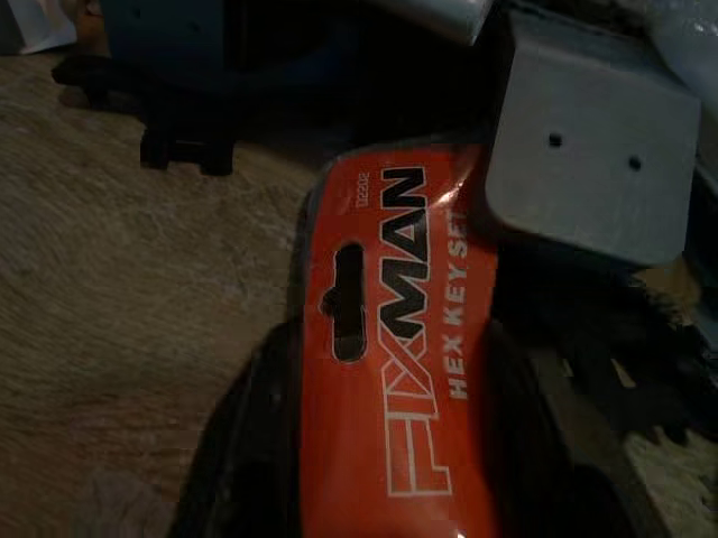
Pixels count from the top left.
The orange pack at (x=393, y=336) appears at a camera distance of 3.9 in.
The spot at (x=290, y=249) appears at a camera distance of 5.2 in.
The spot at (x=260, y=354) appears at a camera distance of 3.3 in.
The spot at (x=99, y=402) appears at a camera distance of 4.1 in.
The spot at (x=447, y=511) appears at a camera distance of 3.3 in.
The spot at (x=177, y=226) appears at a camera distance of 5.4 in.
